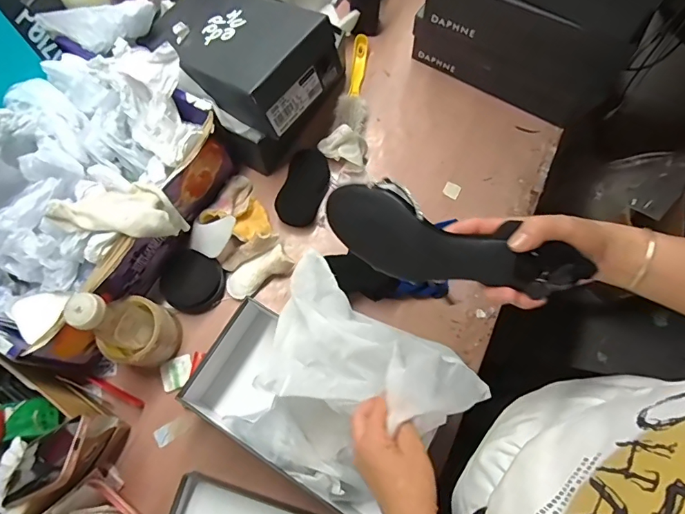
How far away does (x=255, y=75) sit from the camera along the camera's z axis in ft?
1.884

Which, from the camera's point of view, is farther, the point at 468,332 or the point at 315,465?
the point at 468,332

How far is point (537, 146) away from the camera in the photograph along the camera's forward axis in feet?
2.422

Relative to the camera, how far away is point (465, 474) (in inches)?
17.61

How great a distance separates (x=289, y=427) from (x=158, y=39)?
61.6 cm

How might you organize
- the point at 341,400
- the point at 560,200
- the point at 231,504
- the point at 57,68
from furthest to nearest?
the point at 560,200, the point at 57,68, the point at 231,504, the point at 341,400

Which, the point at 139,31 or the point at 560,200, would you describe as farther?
the point at 560,200

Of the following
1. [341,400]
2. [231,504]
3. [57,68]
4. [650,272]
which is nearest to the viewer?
[650,272]

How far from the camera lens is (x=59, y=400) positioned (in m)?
0.531

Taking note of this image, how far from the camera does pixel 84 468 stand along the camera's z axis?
21.24 inches

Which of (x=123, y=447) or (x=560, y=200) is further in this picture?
(x=560, y=200)

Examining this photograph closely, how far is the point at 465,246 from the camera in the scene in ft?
1.290

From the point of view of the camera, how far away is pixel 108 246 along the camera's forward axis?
54.9 cm

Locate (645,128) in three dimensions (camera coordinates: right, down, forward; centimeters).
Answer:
(73.3, -31.0, 108.0)

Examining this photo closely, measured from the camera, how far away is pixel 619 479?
0.854 ft

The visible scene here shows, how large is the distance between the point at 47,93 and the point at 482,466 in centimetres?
72.8

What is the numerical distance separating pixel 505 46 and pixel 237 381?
0.633 m

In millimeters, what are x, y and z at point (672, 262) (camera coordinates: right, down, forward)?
(279, 4, 379)

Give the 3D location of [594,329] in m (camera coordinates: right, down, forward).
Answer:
(0.727, 0.208, 1.284)

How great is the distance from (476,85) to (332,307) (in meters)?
0.490

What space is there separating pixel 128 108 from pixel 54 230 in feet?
0.619

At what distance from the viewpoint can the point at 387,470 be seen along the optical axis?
40.4 centimetres

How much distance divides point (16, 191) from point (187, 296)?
281 millimetres
